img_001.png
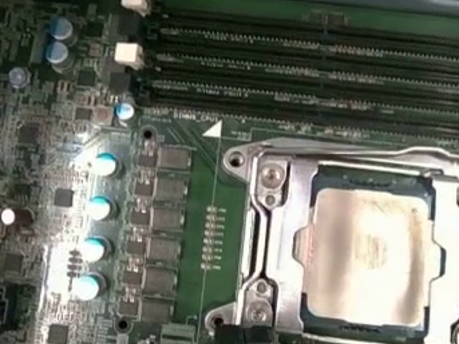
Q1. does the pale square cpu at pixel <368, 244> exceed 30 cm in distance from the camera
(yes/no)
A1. no

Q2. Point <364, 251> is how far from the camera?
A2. 17.9 cm

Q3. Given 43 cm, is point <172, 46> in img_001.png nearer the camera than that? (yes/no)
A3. yes

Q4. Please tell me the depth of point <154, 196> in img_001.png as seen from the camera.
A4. 18.1 cm

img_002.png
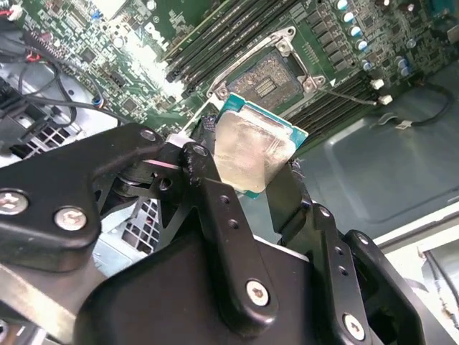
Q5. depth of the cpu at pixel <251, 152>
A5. 14.6 cm

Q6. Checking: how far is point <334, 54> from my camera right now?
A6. 26.0 cm

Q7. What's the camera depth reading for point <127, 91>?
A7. 28.8 cm

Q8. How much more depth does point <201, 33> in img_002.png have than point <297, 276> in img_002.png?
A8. 17.0 cm

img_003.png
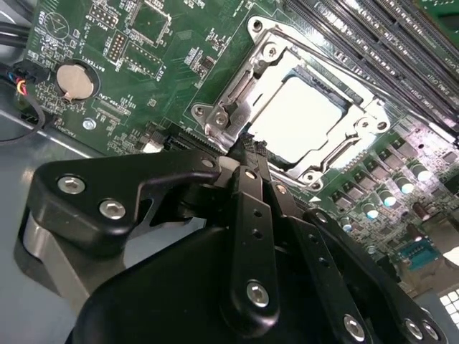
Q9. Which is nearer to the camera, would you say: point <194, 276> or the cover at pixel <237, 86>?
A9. point <194, 276>

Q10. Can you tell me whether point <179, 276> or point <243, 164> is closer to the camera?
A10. point <179, 276>

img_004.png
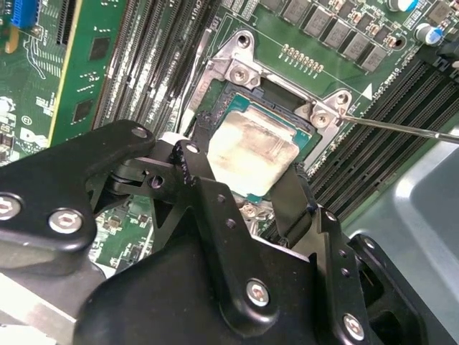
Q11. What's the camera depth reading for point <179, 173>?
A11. 10.4 cm

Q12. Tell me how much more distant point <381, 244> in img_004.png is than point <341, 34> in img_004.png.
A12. 4.5 cm

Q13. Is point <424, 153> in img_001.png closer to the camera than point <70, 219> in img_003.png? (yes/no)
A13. no

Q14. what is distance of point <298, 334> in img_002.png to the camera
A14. 6.6 cm

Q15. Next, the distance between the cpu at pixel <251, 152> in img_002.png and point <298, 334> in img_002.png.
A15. 9.3 cm

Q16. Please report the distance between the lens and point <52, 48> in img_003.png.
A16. 15.2 cm

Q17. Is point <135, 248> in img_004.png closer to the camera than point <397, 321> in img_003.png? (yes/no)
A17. no

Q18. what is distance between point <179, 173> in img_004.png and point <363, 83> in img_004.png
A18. 9.8 cm

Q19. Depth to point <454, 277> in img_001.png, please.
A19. 18.0 cm

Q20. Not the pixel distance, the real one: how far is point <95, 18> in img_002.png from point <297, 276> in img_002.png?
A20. 27.3 cm

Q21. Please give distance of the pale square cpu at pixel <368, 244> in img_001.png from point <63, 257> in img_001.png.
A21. 10.3 cm

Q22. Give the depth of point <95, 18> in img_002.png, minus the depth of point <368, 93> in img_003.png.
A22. 9.3 cm

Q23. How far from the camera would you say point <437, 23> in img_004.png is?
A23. 12.0 cm

